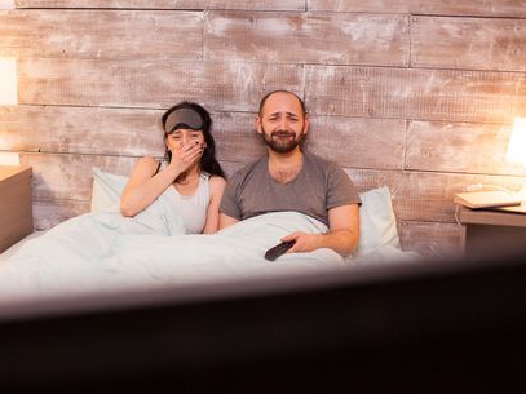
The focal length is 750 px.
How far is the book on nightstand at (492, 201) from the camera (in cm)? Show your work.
Opposite edges: (454, 201), (519, 197)
Actual size ≈ 23.6 cm
Apparent size = √((519 − 454)² + (201 − 197)²) = 65 px
Distance = focal length × actual size / apparent size = 750 × 23.6 / 65 = 272.3 cm
